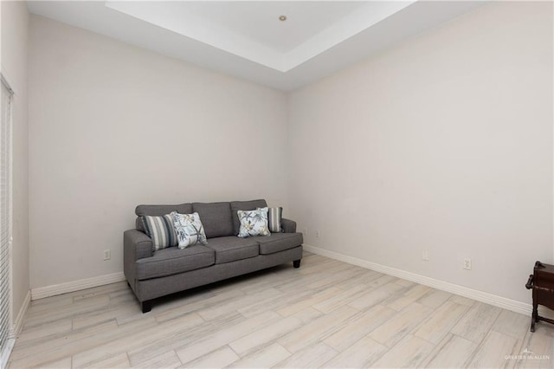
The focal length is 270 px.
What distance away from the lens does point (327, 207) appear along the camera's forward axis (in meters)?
4.27

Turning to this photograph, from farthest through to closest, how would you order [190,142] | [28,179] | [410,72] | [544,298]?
[190,142]
[410,72]
[28,179]
[544,298]

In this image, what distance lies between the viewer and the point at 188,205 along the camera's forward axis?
3.45 m

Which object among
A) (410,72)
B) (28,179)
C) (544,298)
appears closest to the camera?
(544,298)

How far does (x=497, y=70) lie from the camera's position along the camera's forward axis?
8.37 ft

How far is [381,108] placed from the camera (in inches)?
138

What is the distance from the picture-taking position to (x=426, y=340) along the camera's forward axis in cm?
201

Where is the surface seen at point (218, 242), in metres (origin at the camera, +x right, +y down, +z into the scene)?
(-0.70, 0.70, 3.22)

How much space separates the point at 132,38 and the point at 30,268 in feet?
8.99

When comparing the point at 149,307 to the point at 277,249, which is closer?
the point at 149,307

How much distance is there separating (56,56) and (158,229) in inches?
84.4

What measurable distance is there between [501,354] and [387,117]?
260cm

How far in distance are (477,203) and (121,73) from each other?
4.23 m

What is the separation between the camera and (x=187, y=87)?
377 cm

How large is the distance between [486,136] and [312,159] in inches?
95.4

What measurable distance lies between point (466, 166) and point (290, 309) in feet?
7.50

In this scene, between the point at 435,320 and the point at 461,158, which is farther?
the point at 461,158

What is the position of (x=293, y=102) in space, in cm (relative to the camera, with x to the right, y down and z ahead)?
(30, -151, 493)

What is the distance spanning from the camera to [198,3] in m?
2.93

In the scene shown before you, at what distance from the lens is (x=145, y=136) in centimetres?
341

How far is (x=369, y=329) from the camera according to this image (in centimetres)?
217

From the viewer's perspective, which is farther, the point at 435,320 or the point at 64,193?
the point at 64,193

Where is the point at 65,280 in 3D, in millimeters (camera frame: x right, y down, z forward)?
(-2281, 1031, 2879)
